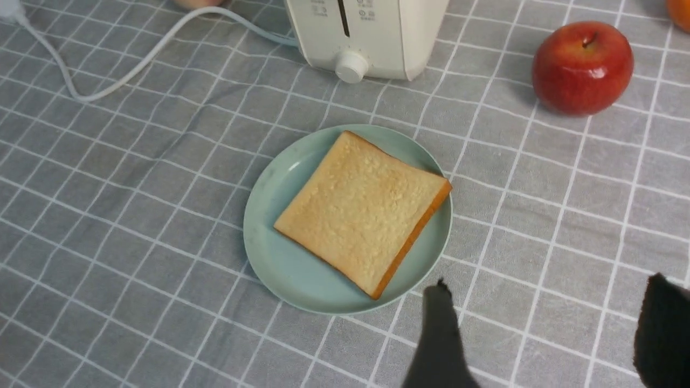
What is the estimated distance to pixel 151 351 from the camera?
16.65 inches

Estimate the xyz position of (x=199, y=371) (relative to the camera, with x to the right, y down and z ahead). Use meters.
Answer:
(-0.129, 0.140, 0.407)

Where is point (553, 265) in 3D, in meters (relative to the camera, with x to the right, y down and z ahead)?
(0.158, 0.050, 0.390)

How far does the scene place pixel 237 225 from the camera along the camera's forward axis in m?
0.463

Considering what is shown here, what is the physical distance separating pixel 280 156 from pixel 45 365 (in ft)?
0.918

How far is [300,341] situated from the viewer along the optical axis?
401 millimetres

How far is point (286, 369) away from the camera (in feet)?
1.291

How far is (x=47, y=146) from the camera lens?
21.99 inches

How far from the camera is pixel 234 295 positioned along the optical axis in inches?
17.00

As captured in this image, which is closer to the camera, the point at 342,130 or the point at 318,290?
the point at 318,290

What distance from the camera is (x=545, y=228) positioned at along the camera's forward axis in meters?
0.405

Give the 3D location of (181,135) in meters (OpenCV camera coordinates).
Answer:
(-0.187, -0.072, 0.527)

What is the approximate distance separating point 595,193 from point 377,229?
0.610 ft

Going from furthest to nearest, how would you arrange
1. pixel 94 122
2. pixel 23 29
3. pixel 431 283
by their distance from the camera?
pixel 23 29
pixel 94 122
pixel 431 283

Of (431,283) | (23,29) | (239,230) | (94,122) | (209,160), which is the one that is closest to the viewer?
(431,283)

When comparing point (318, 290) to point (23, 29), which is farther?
point (23, 29)

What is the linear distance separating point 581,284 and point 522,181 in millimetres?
99

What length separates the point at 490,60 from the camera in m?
0.498

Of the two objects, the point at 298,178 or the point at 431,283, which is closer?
the point at 431,283

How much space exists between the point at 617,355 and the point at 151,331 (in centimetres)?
37.4

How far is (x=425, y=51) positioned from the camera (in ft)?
1.510

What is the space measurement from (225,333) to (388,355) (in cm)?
14.1

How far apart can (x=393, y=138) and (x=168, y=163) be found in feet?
0.769
